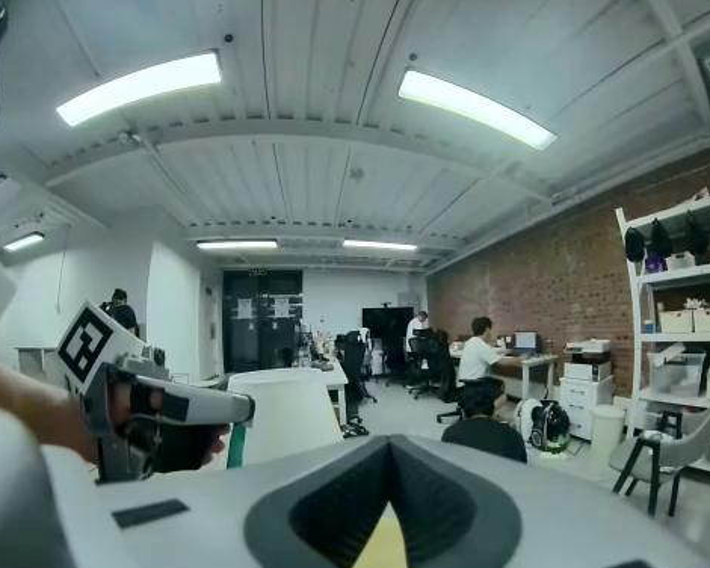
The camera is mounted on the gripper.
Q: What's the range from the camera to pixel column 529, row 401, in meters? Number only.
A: 1.613
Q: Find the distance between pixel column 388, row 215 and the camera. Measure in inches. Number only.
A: 137.4
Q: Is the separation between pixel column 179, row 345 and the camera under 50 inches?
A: no
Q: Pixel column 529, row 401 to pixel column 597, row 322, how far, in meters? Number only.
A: 1.159
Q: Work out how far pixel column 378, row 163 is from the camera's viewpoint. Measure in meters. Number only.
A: 2.386
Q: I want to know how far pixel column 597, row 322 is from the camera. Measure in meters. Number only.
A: 1.576
